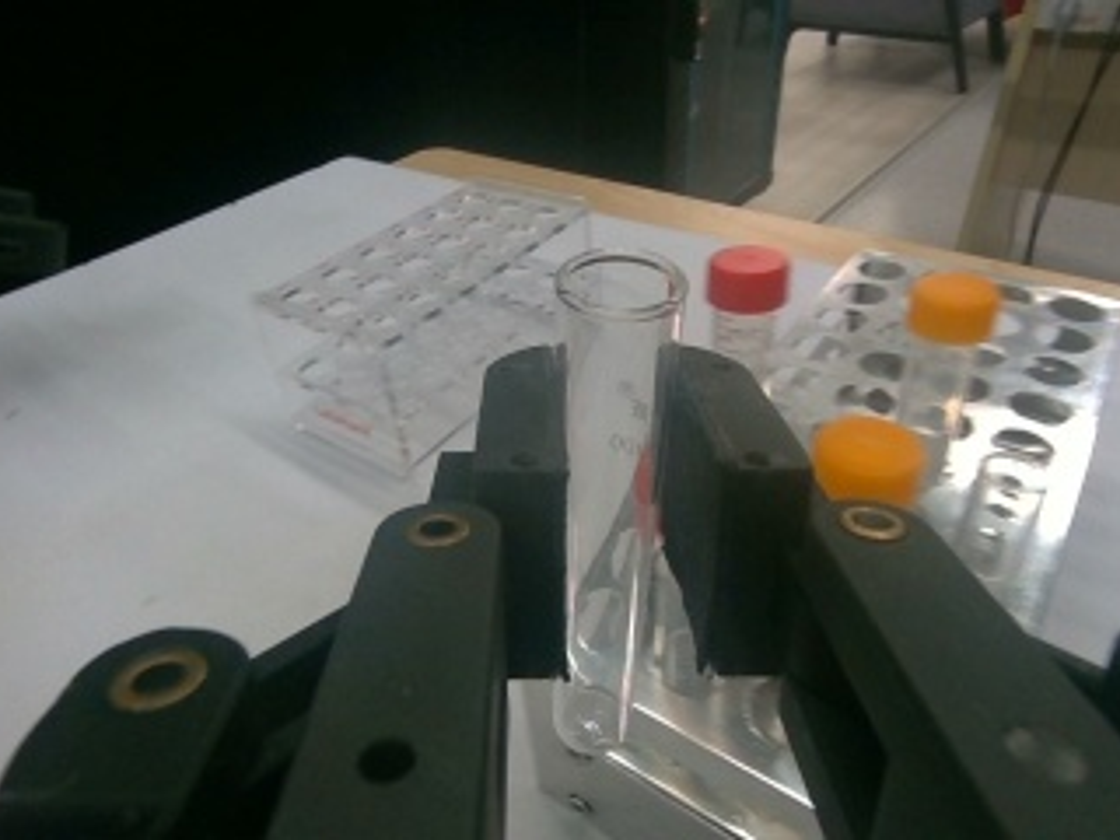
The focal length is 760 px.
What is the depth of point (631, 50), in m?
1.469
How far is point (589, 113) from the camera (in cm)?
157.6
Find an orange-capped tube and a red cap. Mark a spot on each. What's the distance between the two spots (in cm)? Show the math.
Orange-capped tube: pixel (869, 446), depth ~ 14.7 cm
Red cap: pixel (750, 267), depth ~ 19.1 cm
Gap in the image plane ~ 4.5 cm
Depth gap = 19.1 - 14.7 = 4.4 cm
Distance = sqrt(gap in the image plane**2 + depth gap**2) = sqrt(4.5**2 + 4.4**2) = 6.3 cm
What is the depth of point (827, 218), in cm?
208.7
